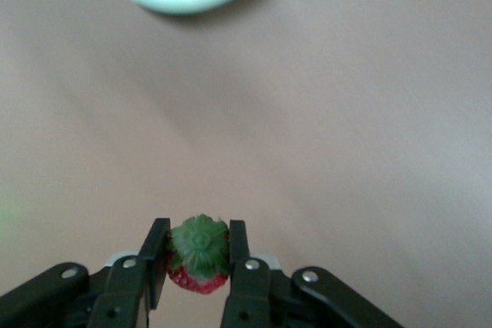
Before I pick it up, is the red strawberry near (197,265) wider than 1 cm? yes
